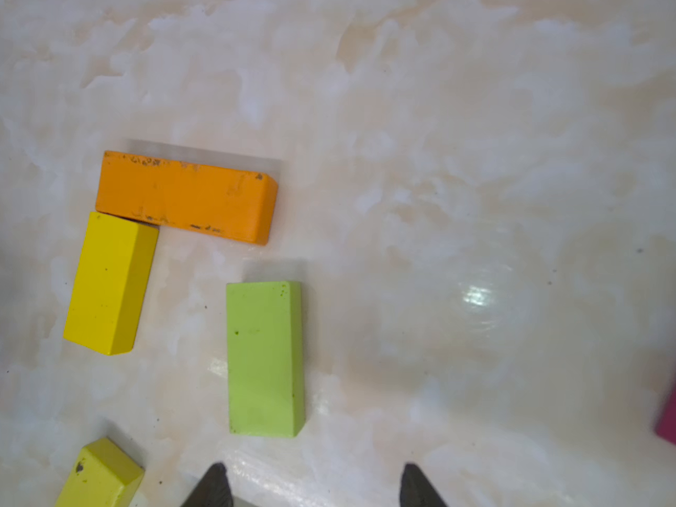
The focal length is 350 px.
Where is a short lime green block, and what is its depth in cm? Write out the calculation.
Location: (265, 359)
Endpoints: (227, 361), (303, 358)
Span in the image = √((303 - 227)² + (361 - 358)²) = 76 px
Actual span ≈ 3.2 cm
Depth = focal length × actual span / span in the image = 350 × 3.2 / 76 = 14.7 cm
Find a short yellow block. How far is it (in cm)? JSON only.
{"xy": [111, 284], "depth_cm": 16.4}
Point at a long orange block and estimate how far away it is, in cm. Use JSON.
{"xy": [188, 197], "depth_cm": 15.6}
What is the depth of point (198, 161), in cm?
17.1
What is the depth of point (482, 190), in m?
0.14
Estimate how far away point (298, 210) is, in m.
0.16
